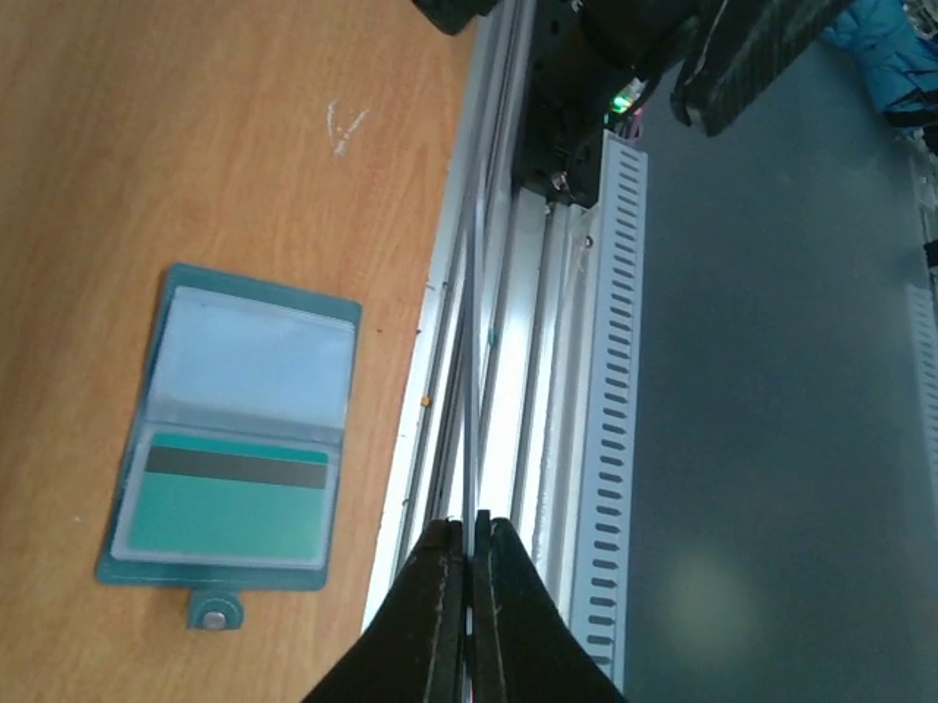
Operator: Any idea how wide the thin credit card is (centimetres)? No need to be exact. Leave out the unit.
Robot: 5
Operator: How long is the thin credit card from one end to the other (centimetres)? No need to be exact. Leave out the unit.
Robot: 9
